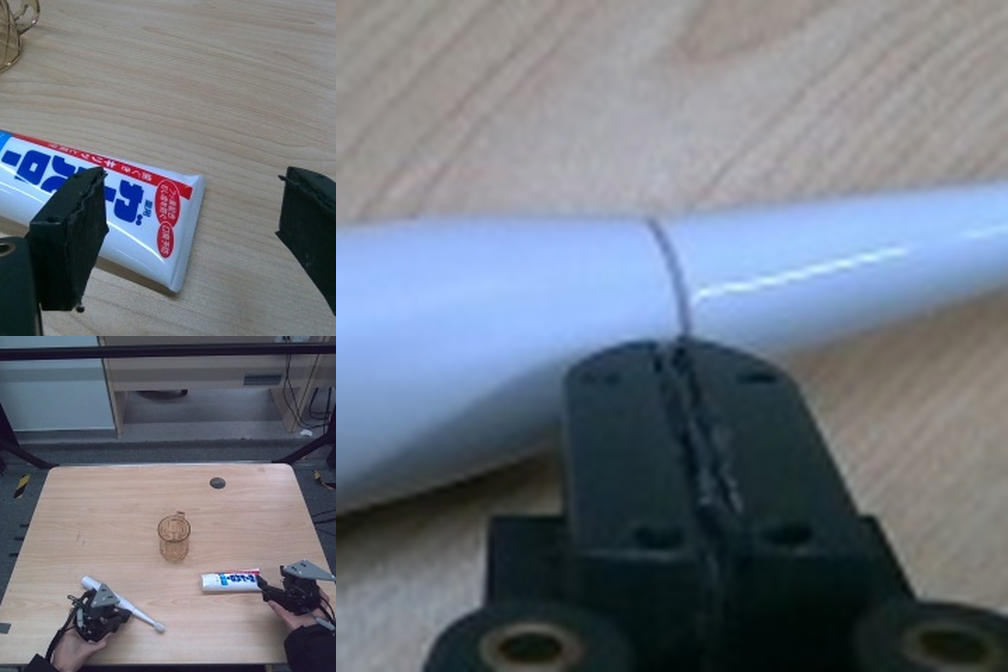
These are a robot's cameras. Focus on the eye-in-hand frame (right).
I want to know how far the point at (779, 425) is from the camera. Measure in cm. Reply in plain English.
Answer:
Somewhere near 8.7 cm.
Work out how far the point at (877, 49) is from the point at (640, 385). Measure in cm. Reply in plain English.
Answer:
About 7.2 cm apart.
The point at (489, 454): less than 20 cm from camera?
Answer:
yes
